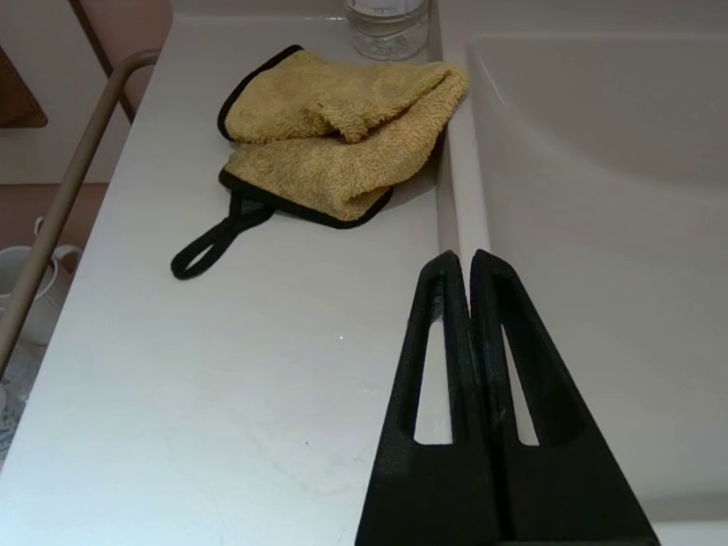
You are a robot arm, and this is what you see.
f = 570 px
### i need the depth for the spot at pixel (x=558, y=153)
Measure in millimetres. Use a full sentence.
In camera coordinates, the spot at pixel (x=558, y=153) has a depth of 442 millimetres.

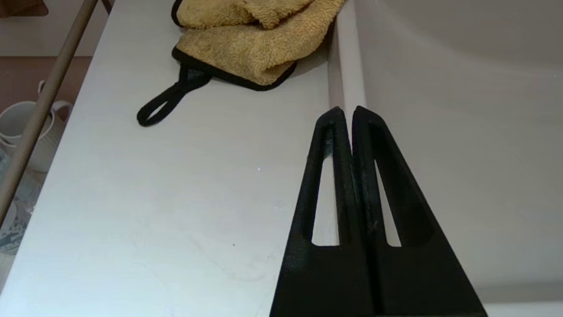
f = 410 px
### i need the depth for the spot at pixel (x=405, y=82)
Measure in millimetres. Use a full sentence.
In camera coordinates, the spot at pixel (x=405, y=82) has a depth of 411 millimetres.

